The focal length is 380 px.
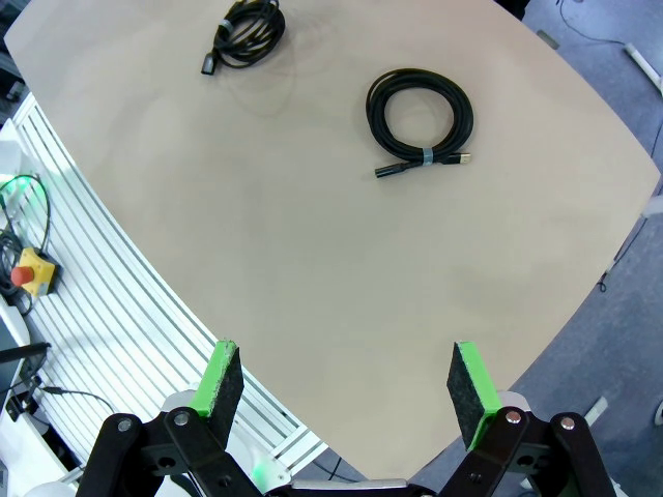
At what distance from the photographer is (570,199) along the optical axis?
0.405 m

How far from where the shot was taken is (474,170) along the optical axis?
417mm

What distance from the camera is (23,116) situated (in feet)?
2.173

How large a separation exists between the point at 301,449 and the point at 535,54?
707 millimetres

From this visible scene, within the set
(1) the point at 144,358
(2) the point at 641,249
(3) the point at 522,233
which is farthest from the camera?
(2) the point at 641,249

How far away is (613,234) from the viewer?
39.7cm

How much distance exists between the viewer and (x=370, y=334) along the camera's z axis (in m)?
0.427

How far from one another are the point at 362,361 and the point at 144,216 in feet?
1.099

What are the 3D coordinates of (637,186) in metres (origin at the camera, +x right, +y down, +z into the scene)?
(0.425, -0.100, 0.392)

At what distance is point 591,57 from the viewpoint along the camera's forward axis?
1221 mm

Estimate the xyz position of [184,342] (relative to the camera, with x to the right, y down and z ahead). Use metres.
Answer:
(-0.252, 0.143, 0.603)

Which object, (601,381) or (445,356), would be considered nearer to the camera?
(445,356)

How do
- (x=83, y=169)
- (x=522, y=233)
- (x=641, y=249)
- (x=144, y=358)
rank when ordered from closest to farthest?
(x=522, y=233)
(x=83, y=169)
(x=144, y=358)
(x=641, y=249)

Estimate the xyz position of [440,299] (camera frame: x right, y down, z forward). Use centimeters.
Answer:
(12.5, 4.7, 42.0)

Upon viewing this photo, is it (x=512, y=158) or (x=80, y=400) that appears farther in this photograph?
(x=80, y=400)

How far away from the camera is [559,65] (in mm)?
404

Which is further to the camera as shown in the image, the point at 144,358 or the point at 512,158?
the point at 144,358

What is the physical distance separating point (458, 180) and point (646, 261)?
142.4 cm

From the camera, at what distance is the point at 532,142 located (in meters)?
0.410

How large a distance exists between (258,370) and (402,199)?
0.872 feet

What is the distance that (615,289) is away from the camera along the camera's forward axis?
3.983 feet

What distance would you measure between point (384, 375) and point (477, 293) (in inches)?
5.67

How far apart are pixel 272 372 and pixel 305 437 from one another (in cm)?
21.7
